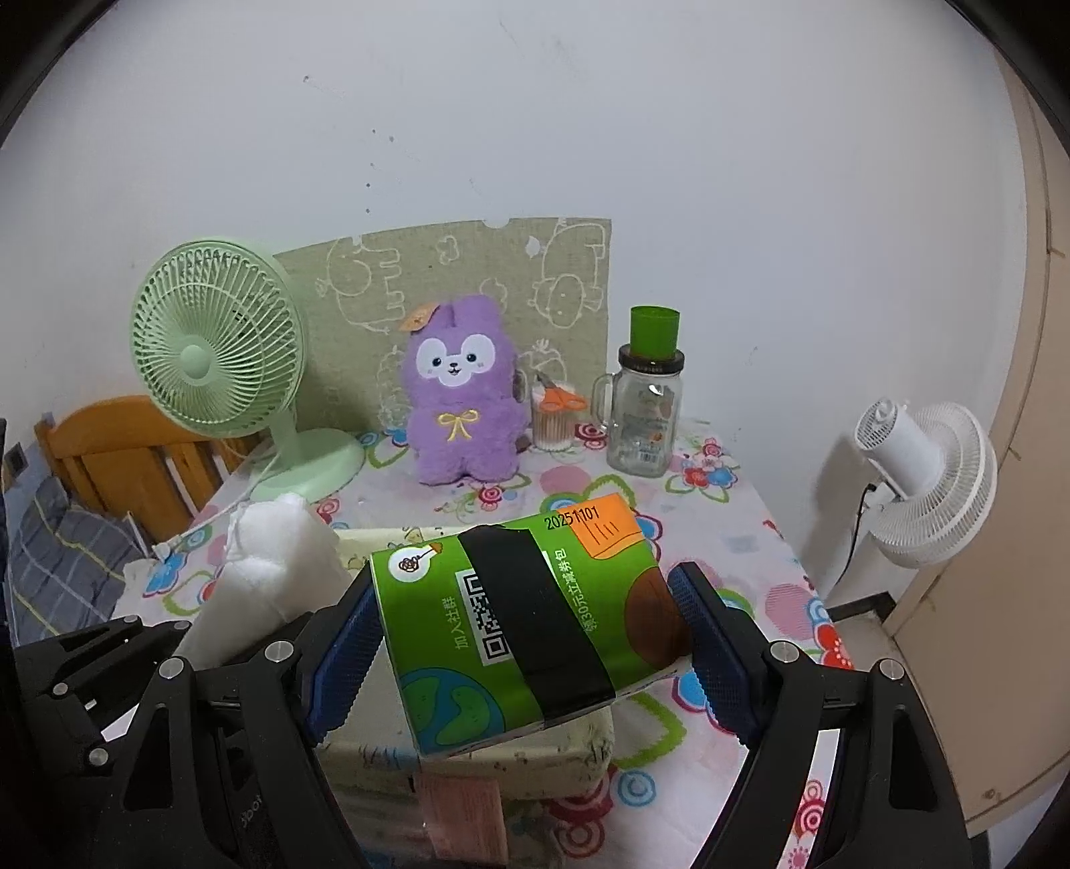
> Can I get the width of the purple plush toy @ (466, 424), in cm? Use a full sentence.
The purple plush toy @ (466, 424) measures 11.9 cm across.
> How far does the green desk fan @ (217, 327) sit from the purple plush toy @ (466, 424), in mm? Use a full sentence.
A string stretched from the purple plush toy @ (466, 424) to the green desk fan @ (217, 327) would measure 278 mm.
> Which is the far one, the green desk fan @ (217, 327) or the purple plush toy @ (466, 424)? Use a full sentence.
Of the pair the green desk fan @ (217, 327) and the purple plush toy @ (466, 424), the one farther out is the purple plush toy.
